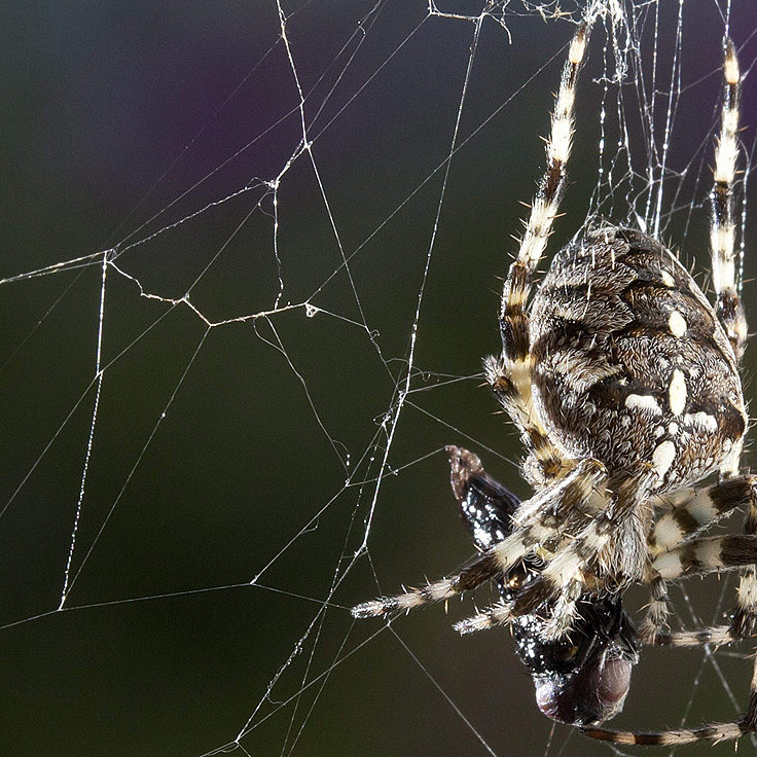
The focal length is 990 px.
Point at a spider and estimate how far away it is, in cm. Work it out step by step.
Pixel: (624, 446)
Endpoints: (589, 16), (624, 743)
Size in pixels = sqrt((624 - 589)^2 + (743 - 16)^2) = 728 px
Actual size: about 3.0 cm
Depth = focal length * actual size / size in pixels = 990 * 3.0 / 728 = 4.1 cm
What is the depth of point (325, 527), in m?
0.055
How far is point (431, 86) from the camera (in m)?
0.053
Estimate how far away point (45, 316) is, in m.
0.047
